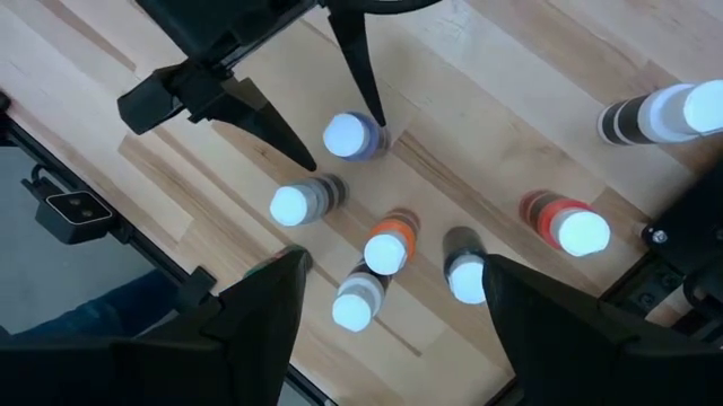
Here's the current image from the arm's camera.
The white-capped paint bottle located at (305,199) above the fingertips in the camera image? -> yes
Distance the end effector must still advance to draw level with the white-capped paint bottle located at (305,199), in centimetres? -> 13.0 centimetres
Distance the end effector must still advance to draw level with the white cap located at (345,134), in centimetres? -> 13.4 centimetres
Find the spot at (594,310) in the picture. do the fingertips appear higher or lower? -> higher
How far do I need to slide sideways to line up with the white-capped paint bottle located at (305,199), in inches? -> left: 1.9 inches
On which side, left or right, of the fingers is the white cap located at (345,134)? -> left
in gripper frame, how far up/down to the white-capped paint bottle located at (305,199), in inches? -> down: 1.0 inches
